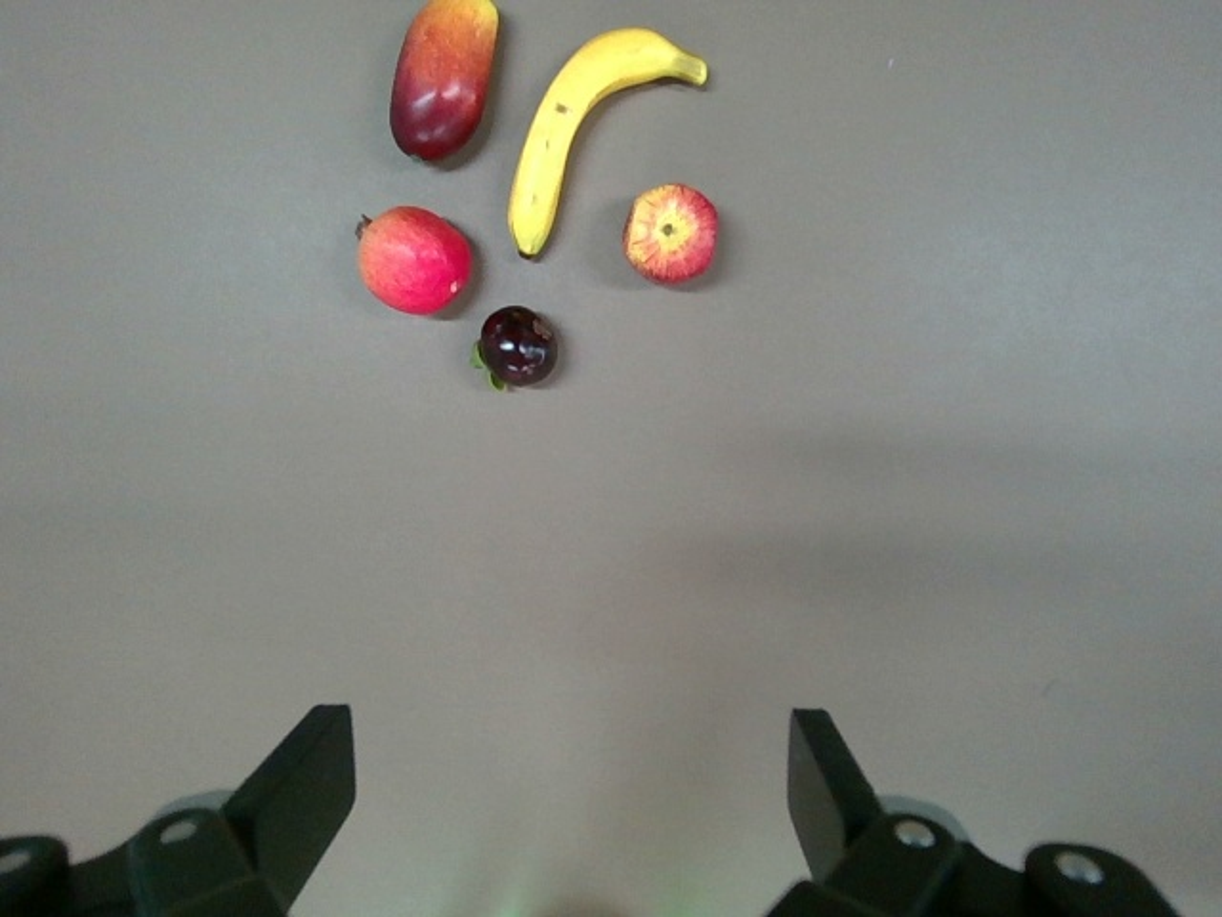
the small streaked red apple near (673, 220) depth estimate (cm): 52
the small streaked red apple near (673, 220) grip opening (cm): 7
